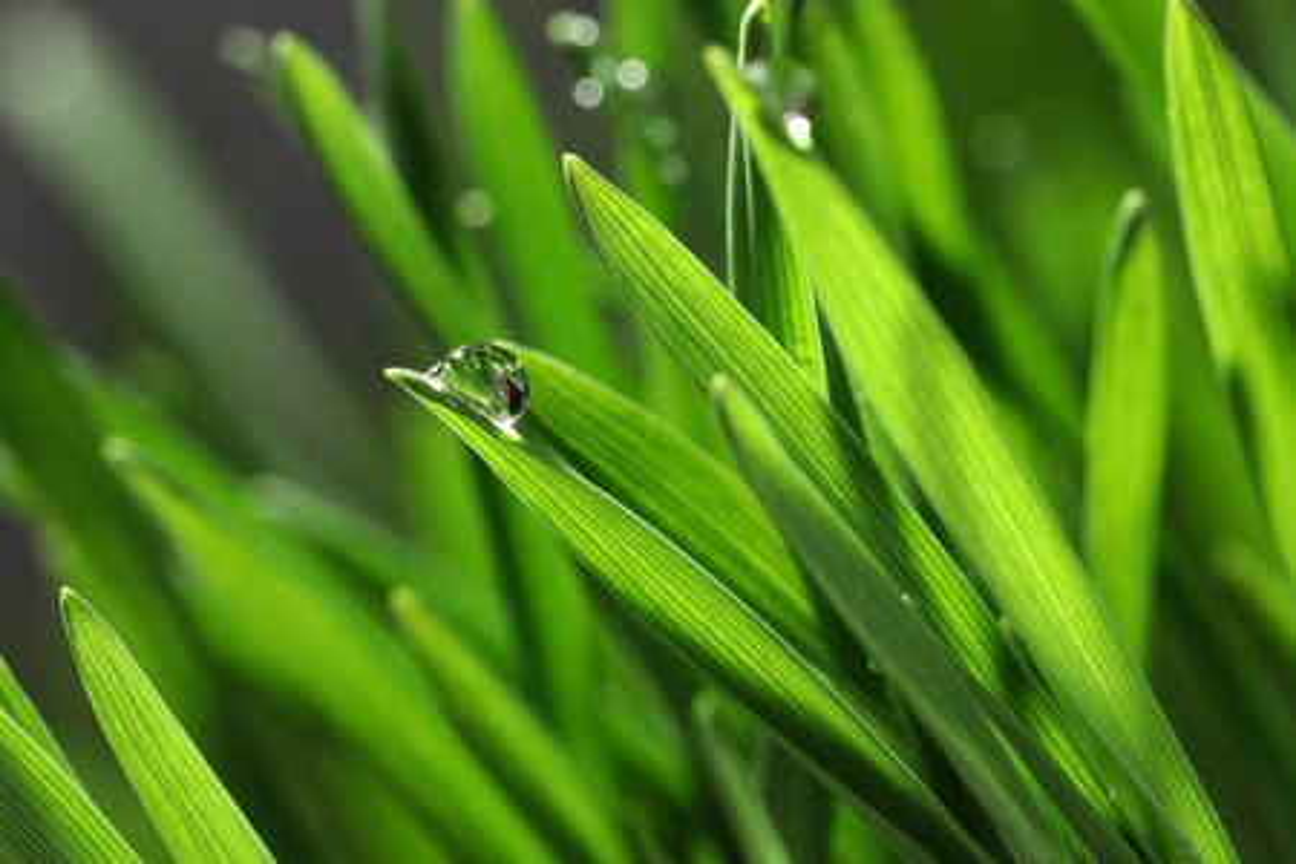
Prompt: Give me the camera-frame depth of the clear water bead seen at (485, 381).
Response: ~9.4 cm

